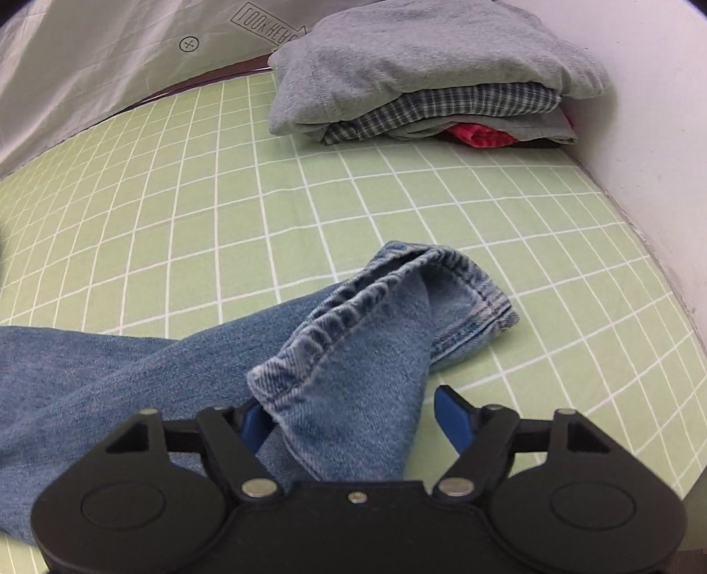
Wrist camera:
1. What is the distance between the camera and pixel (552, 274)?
It's roughly 25.6 cm from the lens.
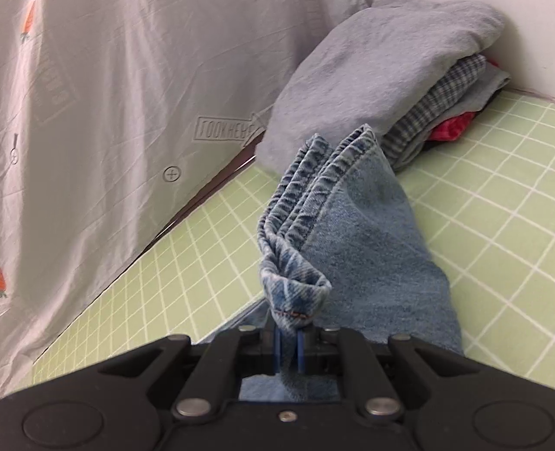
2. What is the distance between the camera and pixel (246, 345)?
It's roughly 9.3 cm from the lens.
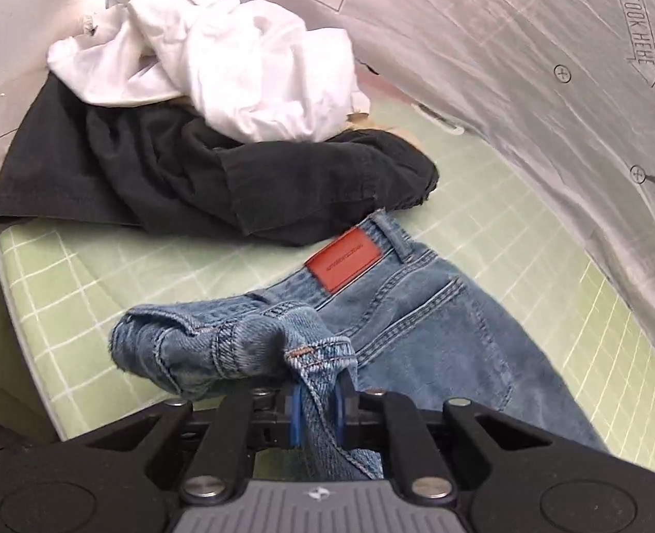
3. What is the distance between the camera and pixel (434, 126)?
It's roughly 54.6 cm from the lens.
